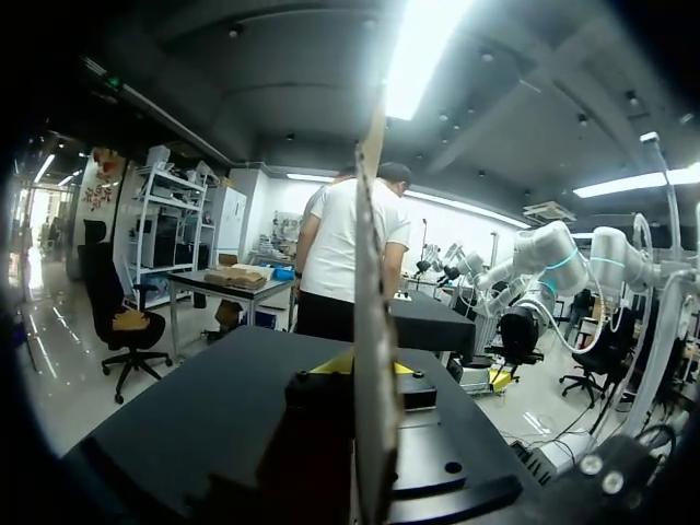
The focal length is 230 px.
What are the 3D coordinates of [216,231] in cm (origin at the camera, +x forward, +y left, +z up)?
(320.0, 236.1, 64.0)

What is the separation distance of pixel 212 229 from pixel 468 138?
4151 millimetres

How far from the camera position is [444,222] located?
4.822 meters

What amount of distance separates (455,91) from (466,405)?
327.8cm

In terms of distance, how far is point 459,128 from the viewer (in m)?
2.663

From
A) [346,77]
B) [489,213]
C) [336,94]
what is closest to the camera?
[346,77]

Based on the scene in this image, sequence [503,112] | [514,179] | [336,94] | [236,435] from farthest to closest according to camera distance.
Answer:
[514,179] > [336,94] > [503,112] > [236,435]

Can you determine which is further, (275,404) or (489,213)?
(489,213)

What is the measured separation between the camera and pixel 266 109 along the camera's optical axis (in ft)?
9.658

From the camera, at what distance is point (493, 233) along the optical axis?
6.040 feet

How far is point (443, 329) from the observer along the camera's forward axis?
122.8cm

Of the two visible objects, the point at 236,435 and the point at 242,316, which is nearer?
the point at 236,435

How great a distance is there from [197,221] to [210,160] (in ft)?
5.434

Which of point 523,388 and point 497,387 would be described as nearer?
point 497,387

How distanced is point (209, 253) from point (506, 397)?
14.284 ft

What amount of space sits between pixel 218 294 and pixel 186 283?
29.2 cm

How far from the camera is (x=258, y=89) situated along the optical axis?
2339 millimetres

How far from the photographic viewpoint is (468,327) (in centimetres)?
122.6

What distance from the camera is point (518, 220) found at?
4.578m

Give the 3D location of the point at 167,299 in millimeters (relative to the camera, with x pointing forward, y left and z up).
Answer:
(2206, 2507, -374)

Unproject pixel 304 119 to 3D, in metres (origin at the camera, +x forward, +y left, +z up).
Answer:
(3.327, 0.977, 2.641)

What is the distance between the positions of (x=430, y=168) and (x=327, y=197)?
3.779m

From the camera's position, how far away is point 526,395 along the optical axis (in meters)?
1.531
